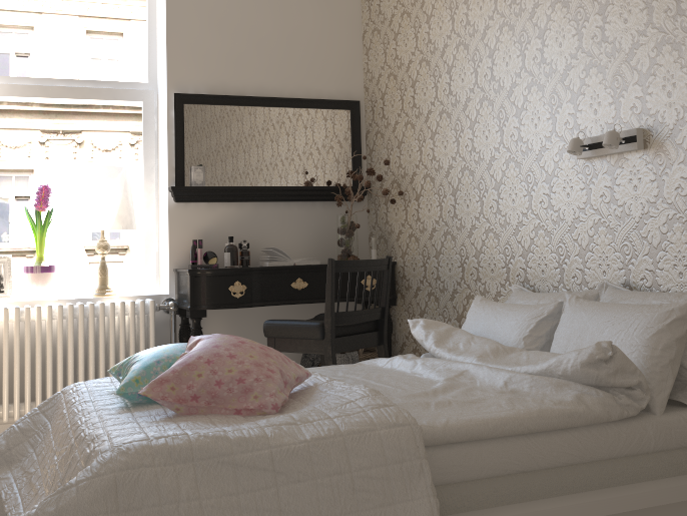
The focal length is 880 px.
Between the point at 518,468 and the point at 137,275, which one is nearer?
the point at 518,468

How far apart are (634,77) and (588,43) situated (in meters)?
0.29

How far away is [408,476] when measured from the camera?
1.98m

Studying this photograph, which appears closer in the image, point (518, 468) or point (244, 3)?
point (518, 468)

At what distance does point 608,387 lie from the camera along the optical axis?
2.39 m

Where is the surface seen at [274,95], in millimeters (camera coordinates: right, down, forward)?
(-377, -889, 4795)

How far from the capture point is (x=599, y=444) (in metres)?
2.29

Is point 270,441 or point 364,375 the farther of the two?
point 364,375

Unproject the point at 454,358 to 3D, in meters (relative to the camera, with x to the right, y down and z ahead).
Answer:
(0.37, 0.33, 2.97)

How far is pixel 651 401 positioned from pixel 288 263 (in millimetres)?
2429

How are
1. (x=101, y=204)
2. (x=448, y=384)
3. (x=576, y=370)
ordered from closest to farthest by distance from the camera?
1. (x=576, y=370)
2. (x=448, y=384)
3. (x=101, y=204)

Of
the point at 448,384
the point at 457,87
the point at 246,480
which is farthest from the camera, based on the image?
the point at 457,87

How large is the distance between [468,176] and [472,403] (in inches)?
70.5

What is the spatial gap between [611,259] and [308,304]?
213 cm

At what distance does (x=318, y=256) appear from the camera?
489 centimetres

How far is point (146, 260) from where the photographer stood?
15.7ft

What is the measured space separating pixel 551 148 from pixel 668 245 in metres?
0.71

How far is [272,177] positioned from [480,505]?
9.58 ft

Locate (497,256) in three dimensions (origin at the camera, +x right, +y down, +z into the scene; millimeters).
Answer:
(654, -6, 3766)

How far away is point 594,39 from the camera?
3.10 m

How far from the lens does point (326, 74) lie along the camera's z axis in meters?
4.91

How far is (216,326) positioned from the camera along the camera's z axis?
468 centimetres

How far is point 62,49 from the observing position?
465 centimetres
